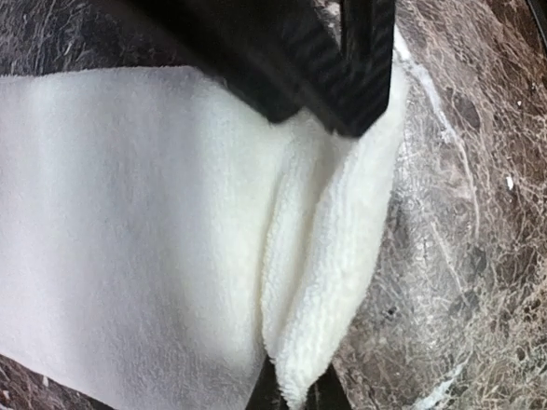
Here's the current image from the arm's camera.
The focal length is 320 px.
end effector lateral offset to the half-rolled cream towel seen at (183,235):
3.7 cm left
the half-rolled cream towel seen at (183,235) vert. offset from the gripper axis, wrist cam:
3.3 cm up
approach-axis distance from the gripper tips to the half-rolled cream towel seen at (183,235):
2.1 cm
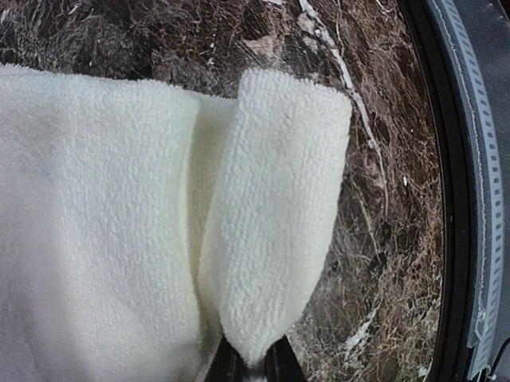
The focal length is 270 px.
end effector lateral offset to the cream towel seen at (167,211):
2.6 cm left
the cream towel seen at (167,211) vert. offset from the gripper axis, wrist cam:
5.1 cm up
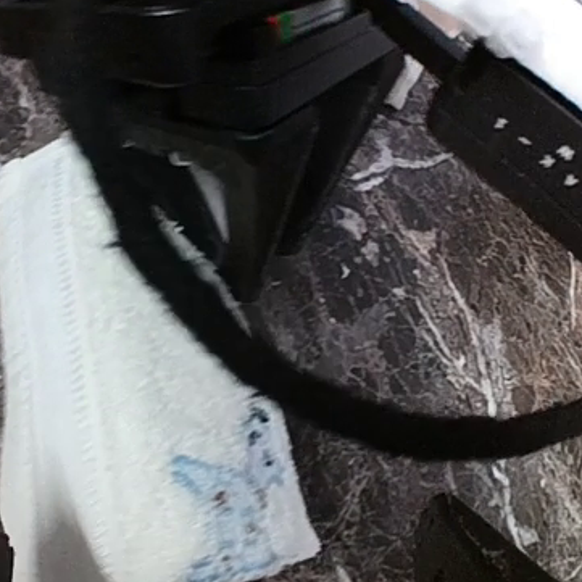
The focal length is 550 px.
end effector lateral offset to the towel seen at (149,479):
1.4 cm left
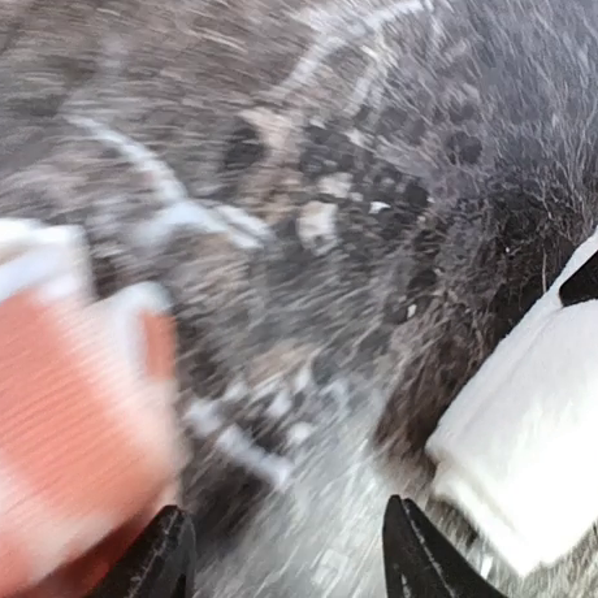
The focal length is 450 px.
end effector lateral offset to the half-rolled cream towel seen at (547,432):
7.2 cm right
